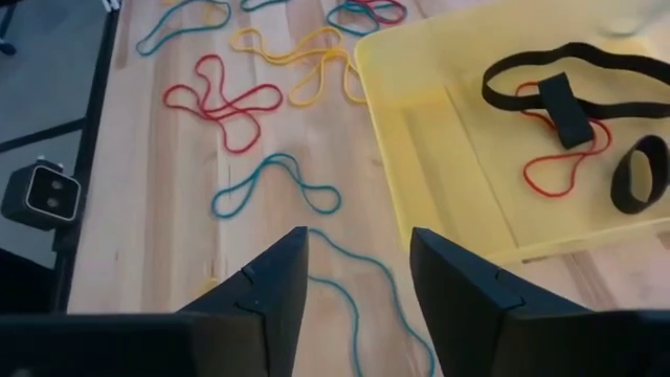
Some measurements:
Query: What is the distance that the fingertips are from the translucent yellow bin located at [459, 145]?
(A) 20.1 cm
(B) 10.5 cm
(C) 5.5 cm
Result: (A)
